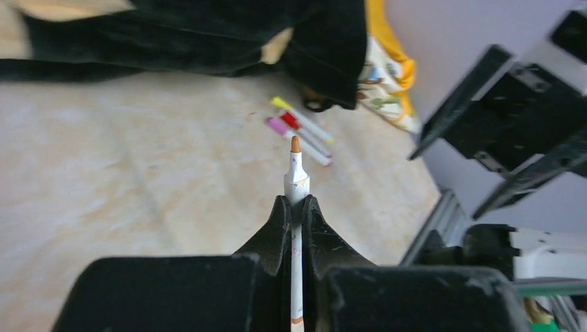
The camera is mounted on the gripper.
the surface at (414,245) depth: 56.7 cm
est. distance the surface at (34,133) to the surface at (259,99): 25.1 cm
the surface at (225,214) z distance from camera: 32.0 cm
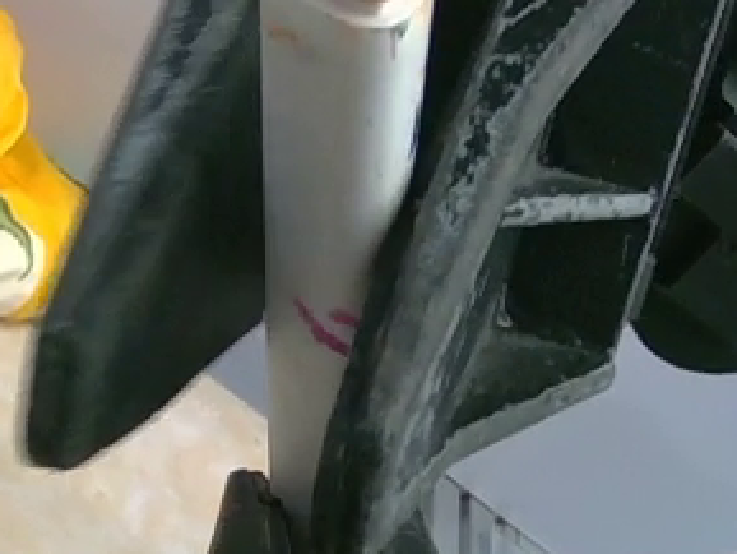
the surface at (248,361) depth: 65.1 cm
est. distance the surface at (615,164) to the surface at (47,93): 54.6 cm
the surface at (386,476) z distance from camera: 10.1 cm
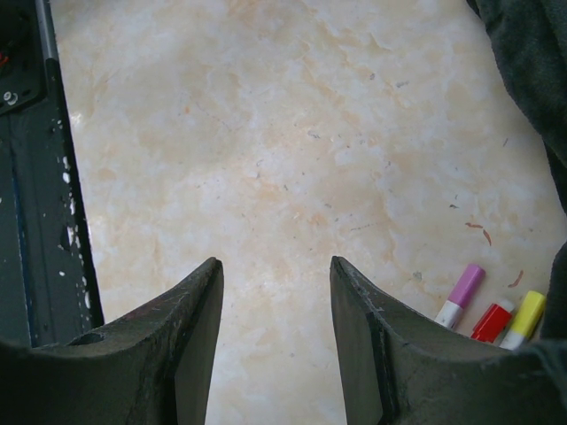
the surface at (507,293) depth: 25.9 cm
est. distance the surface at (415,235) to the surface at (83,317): 29.2 cm
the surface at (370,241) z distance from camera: 29.1 cm
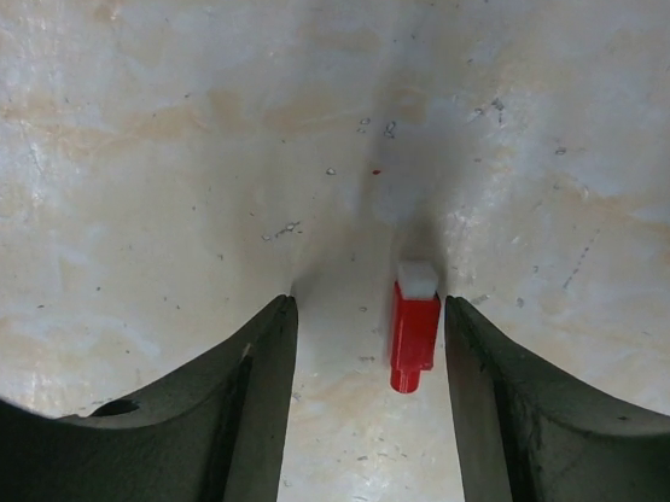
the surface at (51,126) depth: 13.4 cm
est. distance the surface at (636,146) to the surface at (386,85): 7.0 cm
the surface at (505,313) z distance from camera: 15.7 cm
